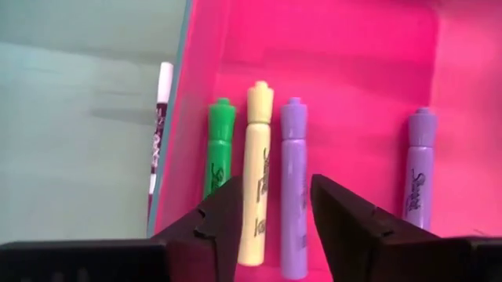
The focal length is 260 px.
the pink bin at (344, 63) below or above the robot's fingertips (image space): above
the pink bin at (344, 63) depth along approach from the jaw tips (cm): 10
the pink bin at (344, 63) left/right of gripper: right
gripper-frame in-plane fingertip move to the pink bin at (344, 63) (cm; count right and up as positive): (6, 4)
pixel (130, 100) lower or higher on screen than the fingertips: higher
